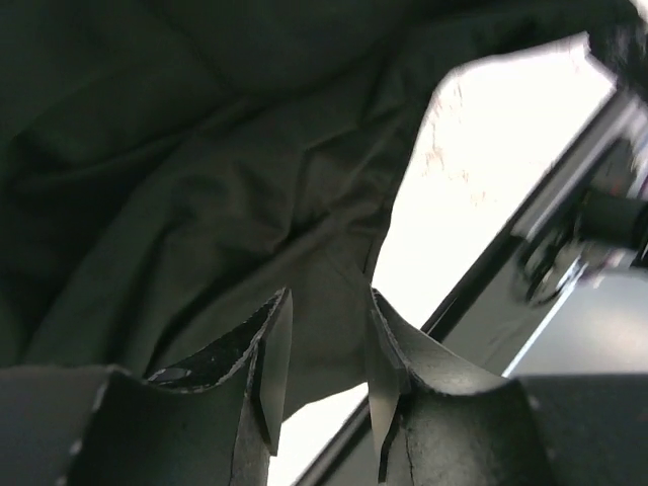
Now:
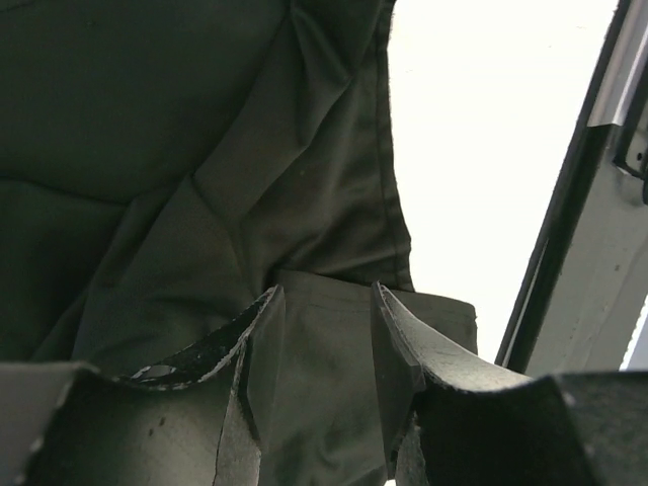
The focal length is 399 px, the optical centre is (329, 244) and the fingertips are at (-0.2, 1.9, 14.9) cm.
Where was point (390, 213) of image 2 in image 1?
[385, 203]
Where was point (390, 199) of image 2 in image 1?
[389, 195]
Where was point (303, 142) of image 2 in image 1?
[360, 122]
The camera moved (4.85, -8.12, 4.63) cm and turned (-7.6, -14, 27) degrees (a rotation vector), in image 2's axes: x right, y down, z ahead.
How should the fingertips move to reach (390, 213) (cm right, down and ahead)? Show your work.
In image 1: (385, 203)
Lens distortion: small
With the camera's turn undone = (385, 203) rotated by (7.6, 14, -27) degrees = (449, 99)
Disparity in y = 99 − 213 = -114 px
Pixels from centre = 99 − 244 = -145 px
Depth = (focal length × move down − pixels from centre × move ahead) / disparity = (399 × (-8.12) − (-145) × 4.63) / (-114) = (-3239.88 − (-671.35)) / (-114) = -2568.53 / (-114) = 22.5 cm
Right of the camera = (x − centre x) × depth / focal length = (390 − 329) × 22.5 / 399 = 3.4 cm
Down from the camera = (y − centre y) × depth / focal length = (213 − 244) × 22.5 / 399 = -1.7 cm
From the fingertips = (right, down, depth) − fingertips = (3.4, -1.7, 22.5) − (-0.2, 1.9, 14.9) = (3.6, -3.6, 7.6) cm
Between the fingers? no
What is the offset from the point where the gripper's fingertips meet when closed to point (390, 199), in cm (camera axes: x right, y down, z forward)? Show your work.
In image 1: (389, 195)
Lens distortion: small
With the camera's turn undone = (389, 195) rotated by (7.6, 14, -27) degrees = (449, 89)
Disparity in y = 89 − 199 = -110 px
Pixels from centre = 89 − 244 = -155 px
Depth = (focal length × move down − pixels from centre × move ahead) / disparity = (399 × (-8.12) − (-155) × 4.63) / (-110) = (-3239.88 − (-717.65)) / (-110) = -2522.23 / (-110) = 22.9 cm
Right of the camera = (x − centre x) × depth / focal length = (390 − 329) × 22.9 / 399 = 3.5 cm
Down from the camera = (y − centre y) × depth / focal length = (199 − 244) × 22.9 / 399 = -2.6 cm
From the fingertips = (right, down, depth) − fingertips = (3.5, -2.6, 22.9) − (-0.2, 1.9, 14.9) = (3.7, -4.5, 8.0) cm
Between the fingers? no
